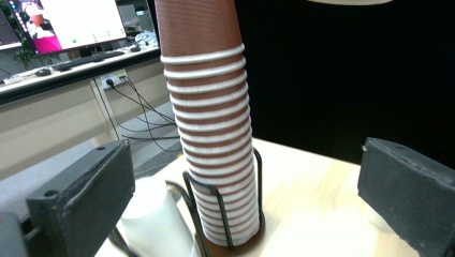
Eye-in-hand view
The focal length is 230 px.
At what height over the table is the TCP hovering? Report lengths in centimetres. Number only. 24.6
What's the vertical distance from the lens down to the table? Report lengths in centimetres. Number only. 30.6
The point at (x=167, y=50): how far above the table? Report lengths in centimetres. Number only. 27.8
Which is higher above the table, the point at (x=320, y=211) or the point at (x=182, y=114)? point at (x=182, y=114)
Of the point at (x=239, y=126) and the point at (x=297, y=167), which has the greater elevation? point at (x=239, y=126)
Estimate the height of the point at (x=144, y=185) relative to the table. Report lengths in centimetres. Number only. 14.8
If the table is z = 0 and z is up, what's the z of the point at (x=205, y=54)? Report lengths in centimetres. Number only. 27.1
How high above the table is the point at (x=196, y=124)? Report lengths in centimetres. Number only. 20.3
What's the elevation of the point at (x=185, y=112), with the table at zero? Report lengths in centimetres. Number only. 21.6
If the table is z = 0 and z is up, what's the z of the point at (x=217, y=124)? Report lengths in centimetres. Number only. 20.1
